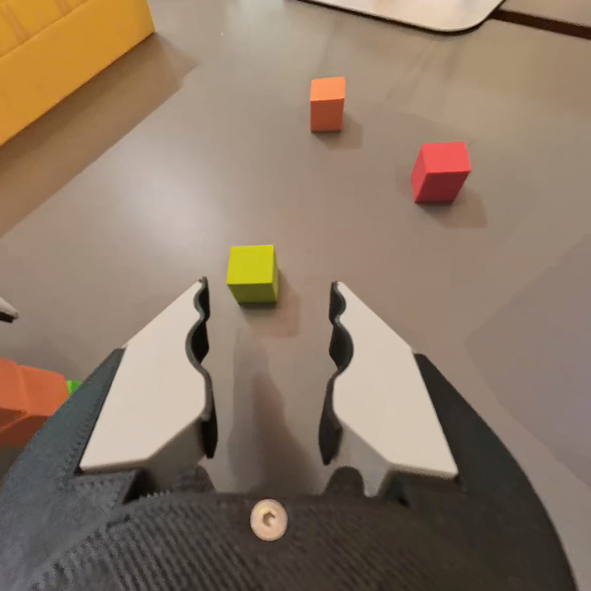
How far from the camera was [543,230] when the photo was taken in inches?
7.88

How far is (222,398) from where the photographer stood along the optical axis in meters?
0.164

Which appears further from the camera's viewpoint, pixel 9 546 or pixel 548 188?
pixel 548 188

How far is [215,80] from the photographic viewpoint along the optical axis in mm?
299

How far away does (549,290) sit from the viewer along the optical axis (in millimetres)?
182

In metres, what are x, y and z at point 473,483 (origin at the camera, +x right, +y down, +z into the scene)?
(0.034, 0.037, 0.060)

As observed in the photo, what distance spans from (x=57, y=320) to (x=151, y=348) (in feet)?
0.518

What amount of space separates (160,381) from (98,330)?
0.144m

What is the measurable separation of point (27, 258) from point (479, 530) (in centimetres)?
29.4

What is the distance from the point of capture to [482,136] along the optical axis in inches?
9.45

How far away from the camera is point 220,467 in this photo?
0.148 metres

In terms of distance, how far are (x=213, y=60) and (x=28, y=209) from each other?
0.752 feet

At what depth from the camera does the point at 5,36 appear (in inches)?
9.58

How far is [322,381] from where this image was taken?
0.165 m

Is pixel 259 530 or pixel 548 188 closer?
pixel 259 530

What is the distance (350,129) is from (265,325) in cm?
17.7

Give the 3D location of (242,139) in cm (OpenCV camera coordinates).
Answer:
(-4.7, -12.9, 25.8)

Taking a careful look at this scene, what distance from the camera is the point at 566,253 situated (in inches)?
7.56

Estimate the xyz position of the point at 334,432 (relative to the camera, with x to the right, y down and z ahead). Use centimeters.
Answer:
(0.9, 3.3, 7.2)

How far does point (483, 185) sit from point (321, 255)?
11.9cm
